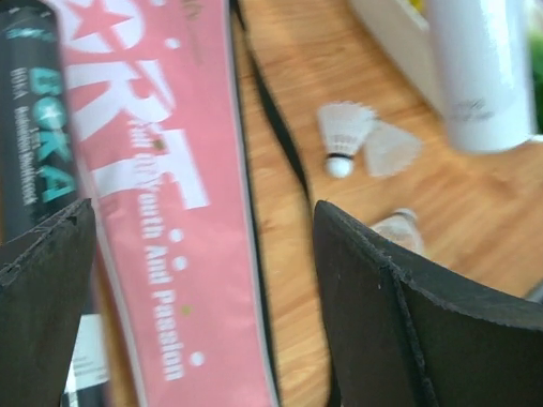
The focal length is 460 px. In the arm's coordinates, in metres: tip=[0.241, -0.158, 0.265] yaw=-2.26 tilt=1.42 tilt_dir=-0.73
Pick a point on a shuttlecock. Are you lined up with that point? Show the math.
Shuttlecock: pixel (345, 117)
Where the gripper would land if lowered straight down: (109, 331)
Gap right in the image: about 0.222 m
Gap up in the image: about 0.223 m
Image right, in the arm's axes = (cos(yaw), sin(yaw)) = (cos(-2.26), sin(-2.26)) = (-0.636, -0.772)
Image up, in the arm's axes = (-sin(yaw), cos(yaw)) = (0.772, -0.636)
Move = gap right * image right + gap up * image up = 0.222 * (-0.636, -0.772) + 0.223 * (0.772, -0.636) = (0.031, -0.313) m
New position = tip + move = (0.241, -0.158) + (0.031, -0.313) = (0.272, -0.471) m
Length of the move = sqrt(0.031^2 + (-0.313)^2) = 0.315 m
Lined up (within 0.02 m)? 0.315 >= 0.02, so no
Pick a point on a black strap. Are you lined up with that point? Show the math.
Black strap: pixel (270, 106)
Where the gripper would land if lowered straight down: (109, 331)
Gap right in the image: about 0.153 m
Gap up in the image: about 0.249 m
Image right, in the arm's axes = (cos(yaw), sin(yaw)) = (cos(-2.26), sin(-2.26)) = (-0.636, -0.772)
Image up, in the arm's axes = (-sin(yaw), cos(yaw)) = (0.772, -0.636)
Move = gap right * image right + gap up * image up = 0.153 * (-0.636, -0.772) + 0.249 * (0.772, -0.636) = (0.095, -0.276) m
New position = tip + move = (0.241, -0.158) + (0.095, -0.276) = (0.336, -0.434) m
Length of the move = sqrt(0.095^2 + (-0.276)^2) = 0.292 m
Lined up (within 0.02 m)? 0.292 >= 0.02, so no
